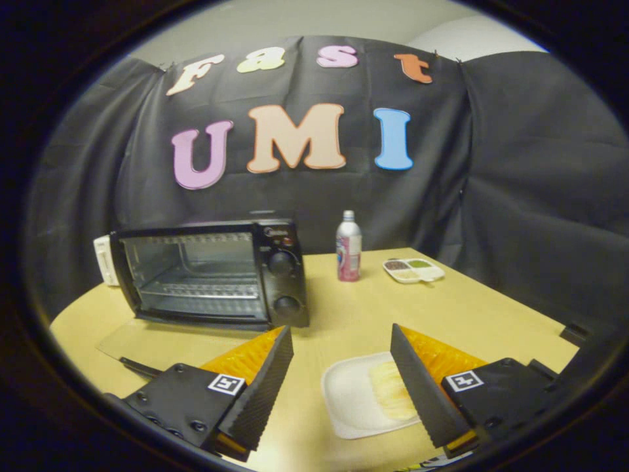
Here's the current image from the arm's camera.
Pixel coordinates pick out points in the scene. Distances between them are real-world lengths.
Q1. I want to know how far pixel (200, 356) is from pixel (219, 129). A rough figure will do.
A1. 818 mm.

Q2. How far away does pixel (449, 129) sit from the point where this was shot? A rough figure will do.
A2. 669 mm.

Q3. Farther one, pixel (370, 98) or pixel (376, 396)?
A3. Pixel (370, 98).

